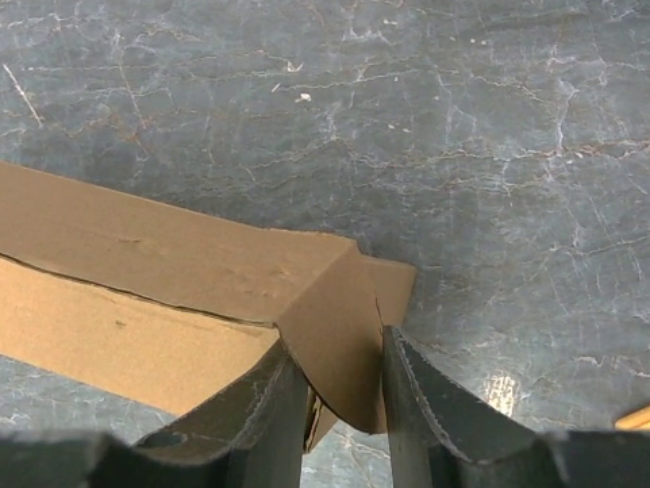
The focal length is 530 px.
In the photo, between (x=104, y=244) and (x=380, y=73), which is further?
(x=380, y=73)

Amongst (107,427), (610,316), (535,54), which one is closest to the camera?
(610,316)

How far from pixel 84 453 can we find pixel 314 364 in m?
0.103

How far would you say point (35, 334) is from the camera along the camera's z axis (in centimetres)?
18.0

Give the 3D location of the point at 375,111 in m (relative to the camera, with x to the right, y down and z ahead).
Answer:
(0.034, -0.088, 0.356)

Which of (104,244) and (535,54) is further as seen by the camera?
(535,54)

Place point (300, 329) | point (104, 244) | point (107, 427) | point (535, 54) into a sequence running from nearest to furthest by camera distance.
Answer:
point (300, 329), point (104, 244), point (535, 54), point (107, 427)

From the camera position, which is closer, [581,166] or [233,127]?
[581,166]

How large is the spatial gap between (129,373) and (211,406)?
0.094m

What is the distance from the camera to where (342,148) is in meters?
0.357

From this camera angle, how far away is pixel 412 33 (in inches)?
14.06

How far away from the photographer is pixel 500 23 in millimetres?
344

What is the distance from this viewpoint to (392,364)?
0.386ft

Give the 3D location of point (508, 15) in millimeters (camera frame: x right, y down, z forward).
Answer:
(121, -149, 343)

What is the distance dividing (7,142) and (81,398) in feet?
0.681

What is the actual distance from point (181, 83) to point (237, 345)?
0.949 feet

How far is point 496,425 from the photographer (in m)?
0.077

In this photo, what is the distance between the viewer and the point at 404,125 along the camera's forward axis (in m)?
0.349

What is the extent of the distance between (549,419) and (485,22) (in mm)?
255

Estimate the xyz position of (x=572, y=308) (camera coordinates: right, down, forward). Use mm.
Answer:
(149, 39, 308)

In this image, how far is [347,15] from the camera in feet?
1.216

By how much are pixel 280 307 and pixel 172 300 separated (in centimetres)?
3.7

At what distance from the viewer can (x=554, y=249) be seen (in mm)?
315
